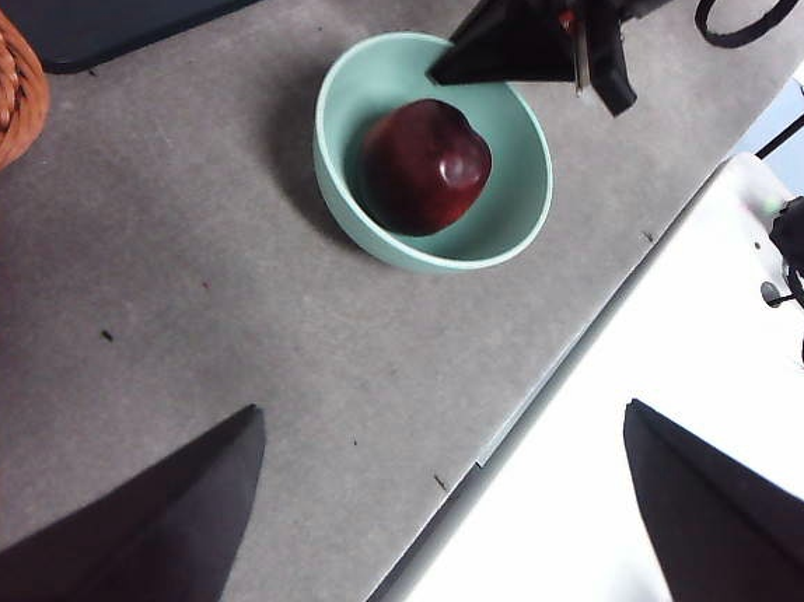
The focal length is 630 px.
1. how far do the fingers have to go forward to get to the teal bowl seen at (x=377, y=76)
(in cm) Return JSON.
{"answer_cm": 23}
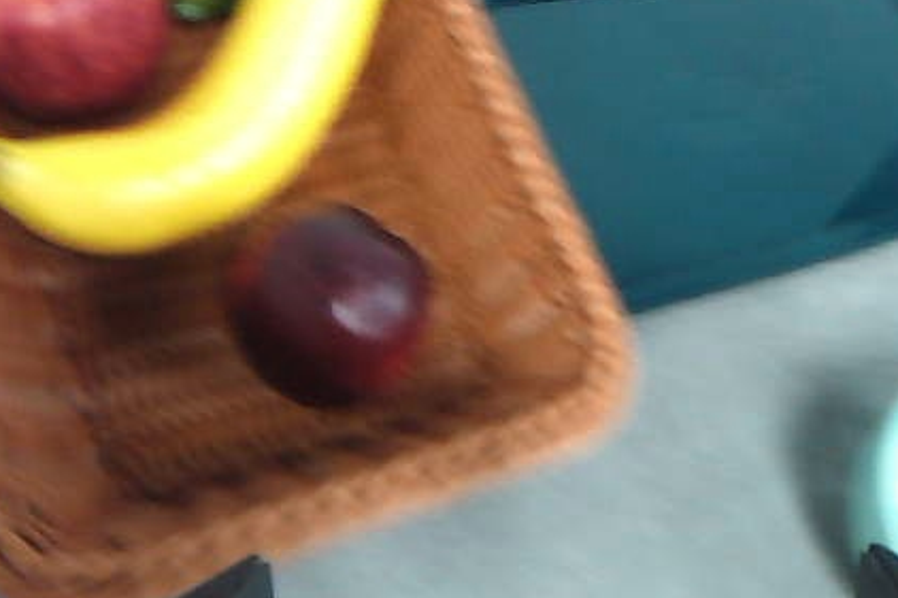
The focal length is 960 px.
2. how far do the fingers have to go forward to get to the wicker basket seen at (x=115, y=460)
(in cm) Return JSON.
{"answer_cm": 17}
